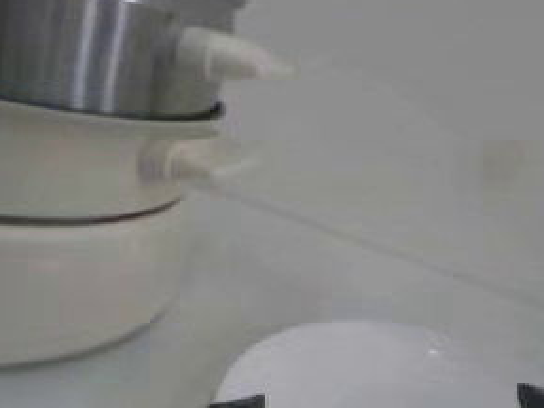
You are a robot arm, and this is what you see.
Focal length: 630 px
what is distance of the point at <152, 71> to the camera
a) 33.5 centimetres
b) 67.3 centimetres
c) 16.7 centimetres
a

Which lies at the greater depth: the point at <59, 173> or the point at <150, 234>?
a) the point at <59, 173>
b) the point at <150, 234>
b

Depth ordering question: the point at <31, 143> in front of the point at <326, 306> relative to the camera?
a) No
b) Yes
b

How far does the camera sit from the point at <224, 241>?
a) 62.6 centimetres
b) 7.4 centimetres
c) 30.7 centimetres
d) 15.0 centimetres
a

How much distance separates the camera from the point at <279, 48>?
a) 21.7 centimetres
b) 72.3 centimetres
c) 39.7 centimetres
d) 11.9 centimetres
b

